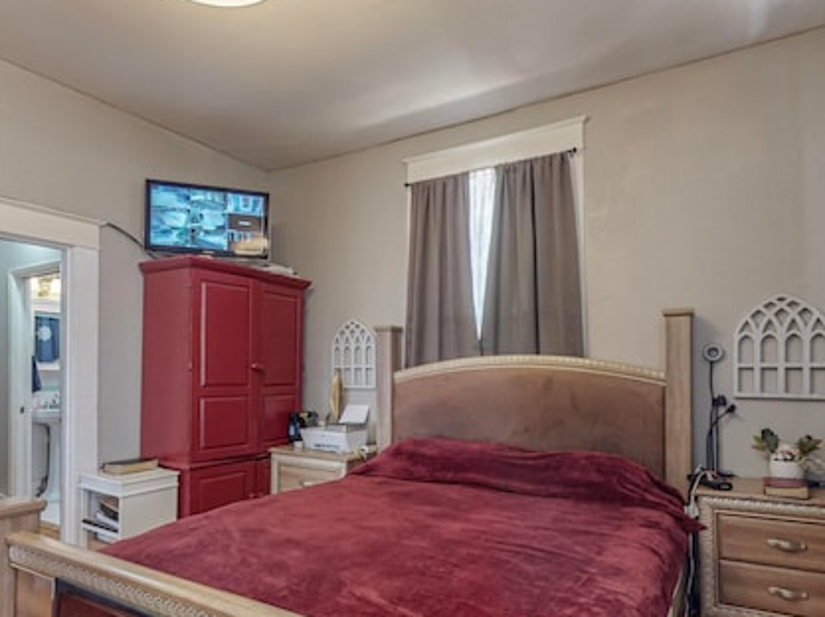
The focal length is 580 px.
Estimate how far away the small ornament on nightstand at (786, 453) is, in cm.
258.6
